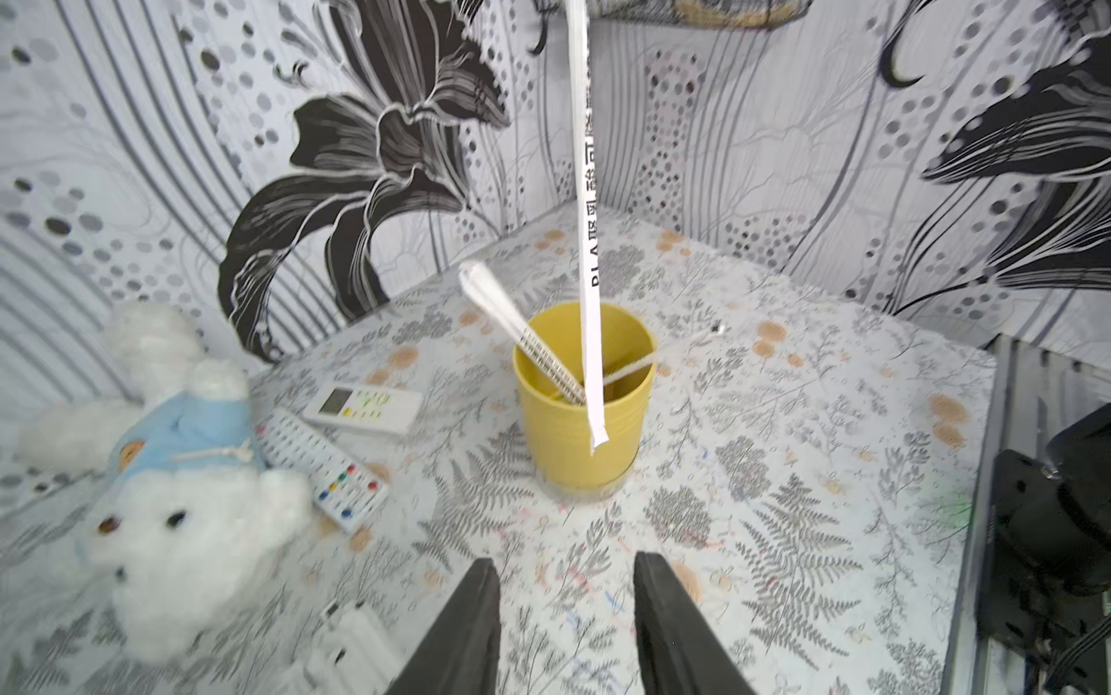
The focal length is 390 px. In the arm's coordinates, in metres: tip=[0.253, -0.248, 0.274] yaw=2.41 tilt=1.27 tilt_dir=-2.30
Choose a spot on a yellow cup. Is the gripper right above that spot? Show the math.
Yellow cup: at (558, 433)
Where the gripper would land: below the image
Offset right in the image ≈ -0.003 m
Offset up in the image ≈ 0.140 m
Image right, in the arm's axes = (cos(yaw), sin(yaw)) = (cos(2.41), sin(2.41)) = (-0.744, 0.668)
Image up, in the arm's axes = (-sin(yaw), cos(yaw)) = (-0.668, -0.744)
Move = offset right × image right + offset up × image up = -0.003 × (-0.744, 0.668) + 0.140 × (-0.668, -0.744) = (-0.091, -0.106) m
New position = tip + move = (0.253, -0.248) + (-0.091, -0.106) = (0.162, -0.354) m
Length of the move = √((-0.091)² + (-0.106)²) = 0.140 m
Lined up (within 0.02 m)? 0.140 ≥ 0.02, so no
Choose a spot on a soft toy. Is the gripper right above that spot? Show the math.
Soft toy: at (179, 480)
Where the gripper would land: below the image
Offset right in the image ≈ -0.301 m
Offset up in the image ≈ 0.121 m
Image right, in the arm's axes = (cos(yaw), sin(yaw)) = (cos(2.41), sin(2.41)) = (-0.744, 0.668)
Image up, in the arm's axes = (-sin(yaw), cos(yaw)) = (-0.668, -0.744)
Move = offset right × image right + offset up × image up = -0.301 × (-0.744, 0.668) + 0.121 × (-0.668, -0.744) = (0.143, -0.291) m
New position = tip + move = (0.253, -0.248) + (0.143, -0.291) = (0.396, -0.539) m
Length of the move = √(0.143² + (-0.291)²) = 0.324 m
Lined up (within 0.02 m)? 0.324 ≥ 0.02, so no
